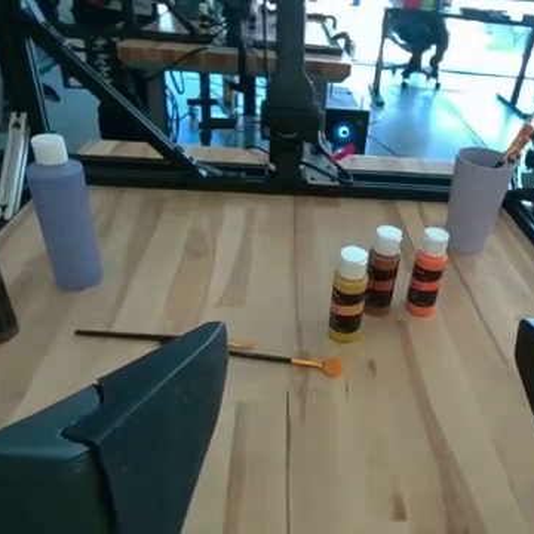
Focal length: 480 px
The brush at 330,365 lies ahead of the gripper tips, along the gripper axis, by 30.5 cm.
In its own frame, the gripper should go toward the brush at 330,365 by 1.9 cm to the left and 20.1 cm down.
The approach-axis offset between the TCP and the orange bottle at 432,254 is 37.8 cm.
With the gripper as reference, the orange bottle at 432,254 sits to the right.
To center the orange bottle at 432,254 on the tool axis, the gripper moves 8.7 cm to the right and 11.4 cm down.
